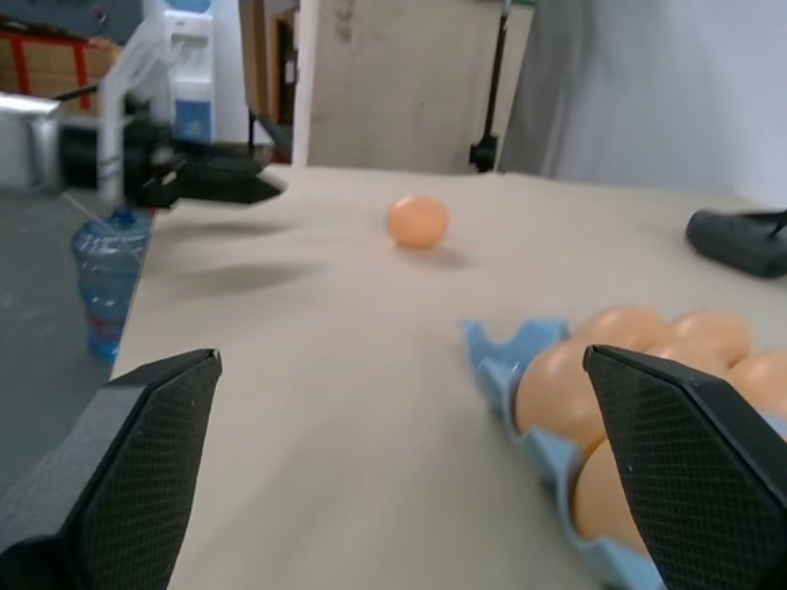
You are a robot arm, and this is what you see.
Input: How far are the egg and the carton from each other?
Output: 0.178 m
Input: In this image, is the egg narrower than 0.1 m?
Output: yes
